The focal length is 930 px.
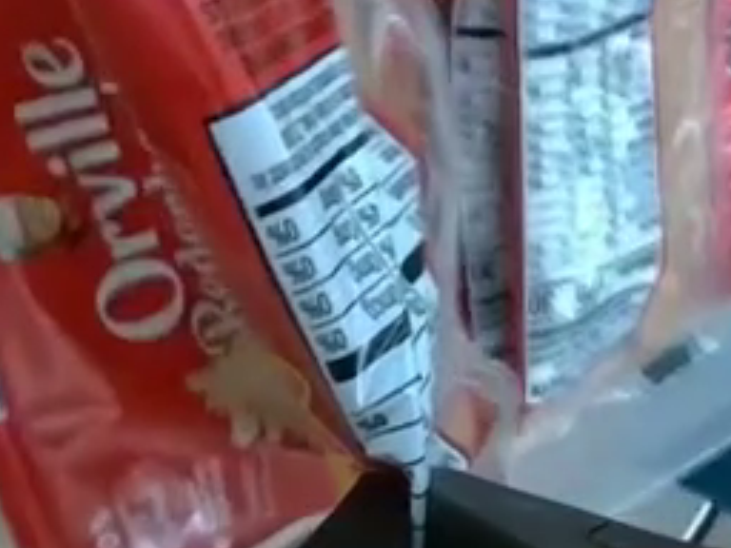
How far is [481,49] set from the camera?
7.09 inches

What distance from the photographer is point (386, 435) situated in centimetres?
10.0

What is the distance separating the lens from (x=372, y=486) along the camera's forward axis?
97mm

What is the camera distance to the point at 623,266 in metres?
0.209

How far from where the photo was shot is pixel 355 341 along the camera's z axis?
0.099m

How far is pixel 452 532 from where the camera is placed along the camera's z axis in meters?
0.086

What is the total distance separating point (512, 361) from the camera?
0.645 ft
